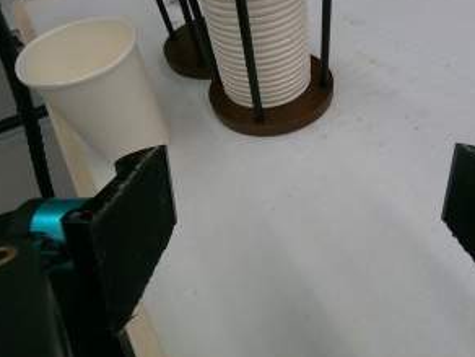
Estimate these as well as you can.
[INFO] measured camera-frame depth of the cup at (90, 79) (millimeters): 196
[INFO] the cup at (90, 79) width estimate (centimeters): 6.1
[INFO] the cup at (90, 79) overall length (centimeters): 9.5
